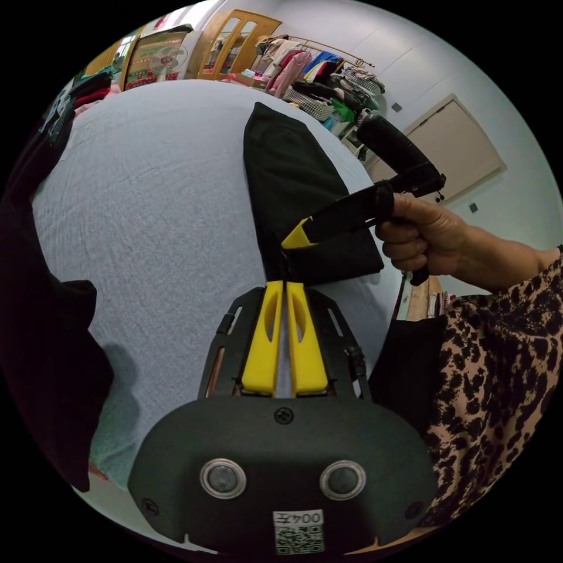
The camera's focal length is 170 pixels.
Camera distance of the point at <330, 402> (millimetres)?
49
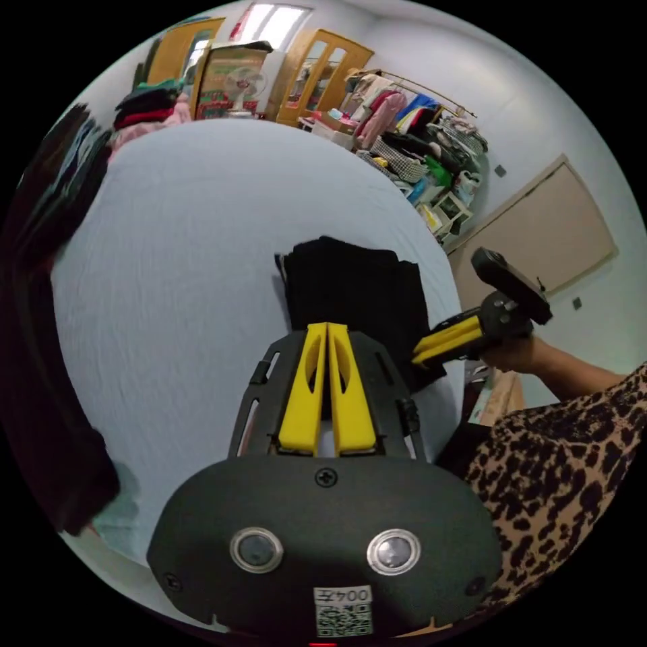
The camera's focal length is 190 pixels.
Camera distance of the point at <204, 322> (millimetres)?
226
